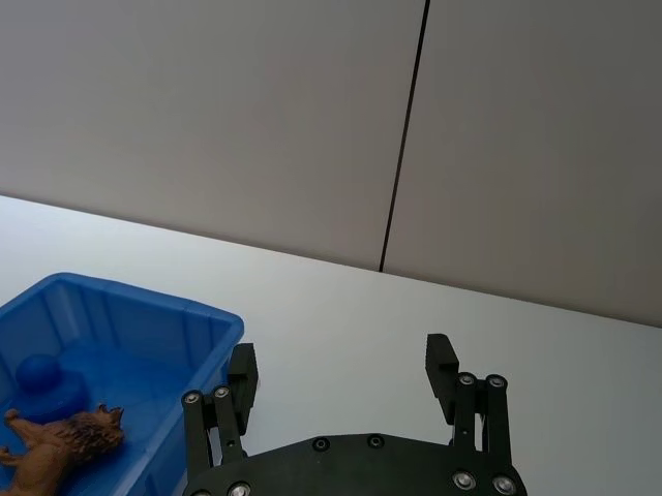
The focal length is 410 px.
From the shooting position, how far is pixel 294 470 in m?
0.108

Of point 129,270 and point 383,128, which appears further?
point 129,270

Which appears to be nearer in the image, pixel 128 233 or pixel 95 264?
pixel 95 264

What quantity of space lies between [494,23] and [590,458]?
14.82 inches

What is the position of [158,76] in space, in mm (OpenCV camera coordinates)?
(-193, -195, 459)

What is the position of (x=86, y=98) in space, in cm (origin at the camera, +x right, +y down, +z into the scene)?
(-29.3, -18.1, 48.8)

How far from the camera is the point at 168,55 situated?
44.5 centimetres

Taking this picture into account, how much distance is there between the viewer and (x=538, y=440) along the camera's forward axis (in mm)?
330

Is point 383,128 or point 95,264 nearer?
point 383,128

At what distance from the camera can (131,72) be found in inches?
18.22

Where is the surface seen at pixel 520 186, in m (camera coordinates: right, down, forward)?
(0.201, -0.065, 0.426)

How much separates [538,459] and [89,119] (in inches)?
23.41

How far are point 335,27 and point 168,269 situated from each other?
31.8cm

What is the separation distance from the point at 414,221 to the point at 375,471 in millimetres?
393

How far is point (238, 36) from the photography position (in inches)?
16.54

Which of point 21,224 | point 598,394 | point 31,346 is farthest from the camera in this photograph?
point 21,224

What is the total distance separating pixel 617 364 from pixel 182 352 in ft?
1.382

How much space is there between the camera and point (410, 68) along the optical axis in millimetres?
399

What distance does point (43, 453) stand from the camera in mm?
257

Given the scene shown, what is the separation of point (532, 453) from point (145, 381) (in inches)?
12.60

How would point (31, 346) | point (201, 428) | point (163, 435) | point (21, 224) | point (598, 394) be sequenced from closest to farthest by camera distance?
point (201, 428) < point (163, 435) < point (31, 346) < point (598, 394) < point (21, 224)

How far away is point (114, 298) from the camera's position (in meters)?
0.327

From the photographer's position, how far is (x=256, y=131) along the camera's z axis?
1.534ft
